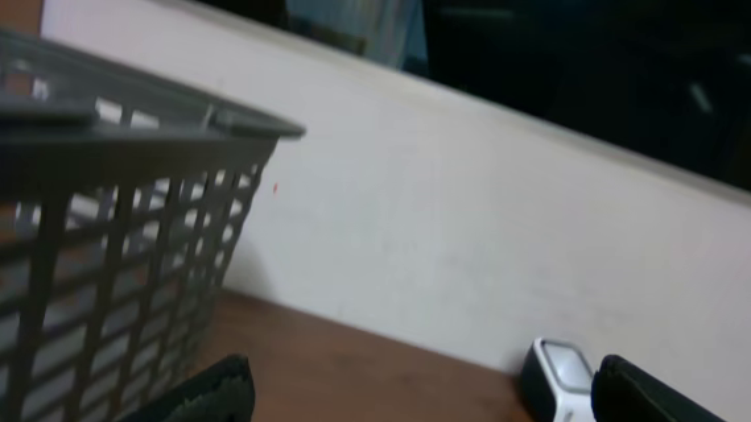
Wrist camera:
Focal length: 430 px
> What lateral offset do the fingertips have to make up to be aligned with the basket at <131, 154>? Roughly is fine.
Estimate: 11 cm to the left.
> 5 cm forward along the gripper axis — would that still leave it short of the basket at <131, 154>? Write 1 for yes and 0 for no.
1
